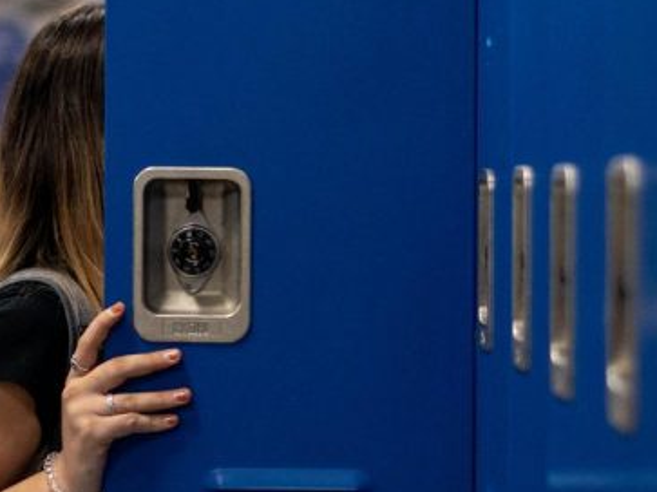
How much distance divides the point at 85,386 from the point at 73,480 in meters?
0.09

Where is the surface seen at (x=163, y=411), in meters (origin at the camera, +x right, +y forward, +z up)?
(-0.16, 2.01, -0.16)

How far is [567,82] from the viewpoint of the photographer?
5.23 ft

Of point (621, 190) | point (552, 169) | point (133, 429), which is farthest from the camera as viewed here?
point (133, 429)

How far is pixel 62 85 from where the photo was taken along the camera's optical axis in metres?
2.11

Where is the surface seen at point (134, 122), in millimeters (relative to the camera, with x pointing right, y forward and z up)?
(-186, 2008, 119)

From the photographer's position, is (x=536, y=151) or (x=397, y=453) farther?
(x=397, y=453)

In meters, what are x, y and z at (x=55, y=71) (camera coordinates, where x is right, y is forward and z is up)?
(-0.28, 2.12, 0.18)

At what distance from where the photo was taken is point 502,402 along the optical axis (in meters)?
1.87

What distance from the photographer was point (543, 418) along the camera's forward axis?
168 cm

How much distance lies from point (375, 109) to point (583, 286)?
1.81ft

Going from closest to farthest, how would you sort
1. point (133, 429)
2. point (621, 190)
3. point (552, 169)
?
point (621, 190)
point (552, 169)
point (133, 429)

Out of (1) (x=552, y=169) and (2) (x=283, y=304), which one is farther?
(2) (x=283, y=304)

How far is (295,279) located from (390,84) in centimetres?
21

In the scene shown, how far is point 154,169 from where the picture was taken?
200cm

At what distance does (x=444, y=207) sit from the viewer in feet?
6.66

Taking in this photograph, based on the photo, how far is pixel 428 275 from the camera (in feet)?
6.68

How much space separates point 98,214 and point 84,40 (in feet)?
0.60

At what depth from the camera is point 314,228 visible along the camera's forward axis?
6.66 feet

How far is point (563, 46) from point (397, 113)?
44 centimetres

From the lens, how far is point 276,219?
203 centimetres

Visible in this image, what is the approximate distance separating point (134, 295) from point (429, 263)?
29 cm
